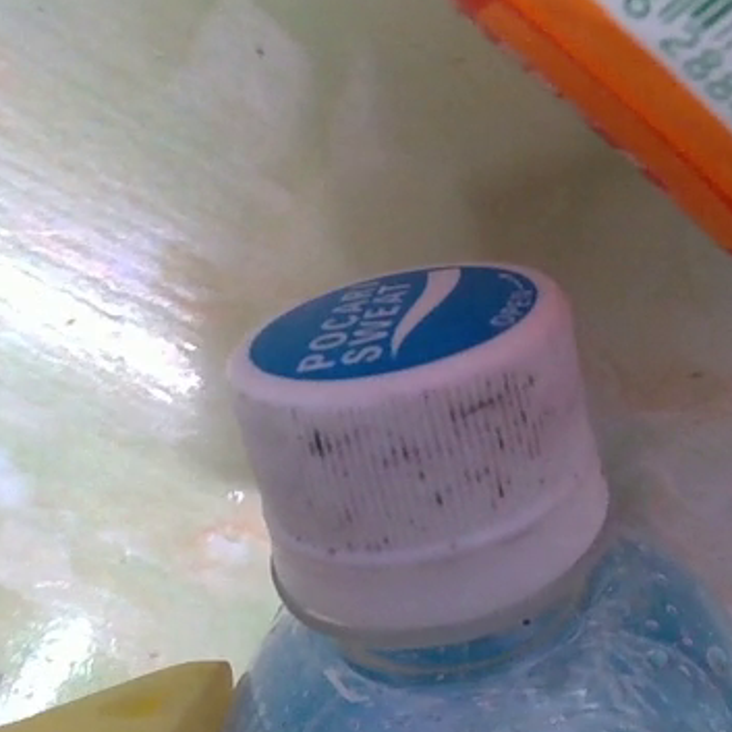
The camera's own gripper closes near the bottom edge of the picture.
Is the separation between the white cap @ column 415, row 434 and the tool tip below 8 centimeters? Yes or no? yes
